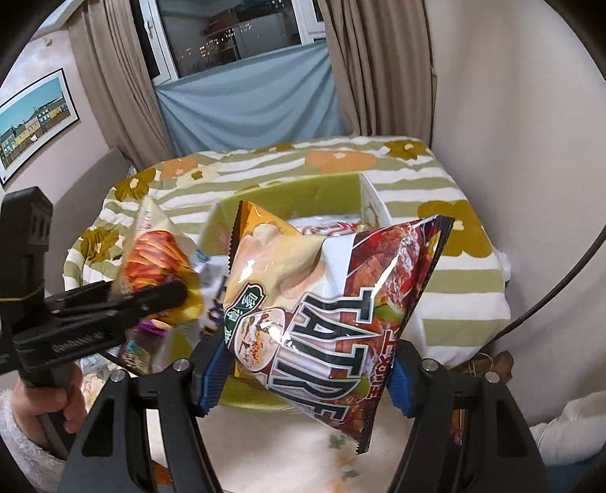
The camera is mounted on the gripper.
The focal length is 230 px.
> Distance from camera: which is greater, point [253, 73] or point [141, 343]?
point [253, 73]
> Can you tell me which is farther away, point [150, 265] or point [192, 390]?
point [150, 265]
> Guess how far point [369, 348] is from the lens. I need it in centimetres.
8 cm
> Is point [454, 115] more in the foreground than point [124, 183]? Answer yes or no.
yes
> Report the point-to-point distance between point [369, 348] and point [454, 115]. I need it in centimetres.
121 cm
